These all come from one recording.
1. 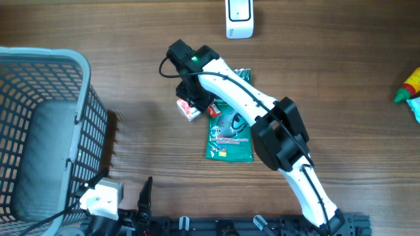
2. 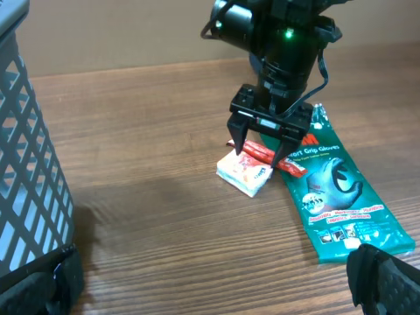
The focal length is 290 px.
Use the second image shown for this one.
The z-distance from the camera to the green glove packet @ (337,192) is 415 millimetres.
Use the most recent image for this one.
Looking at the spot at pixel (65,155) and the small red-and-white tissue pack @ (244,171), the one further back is the spot at pixel (65,155).
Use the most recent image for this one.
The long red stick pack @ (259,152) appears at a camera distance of 471 millimetres.
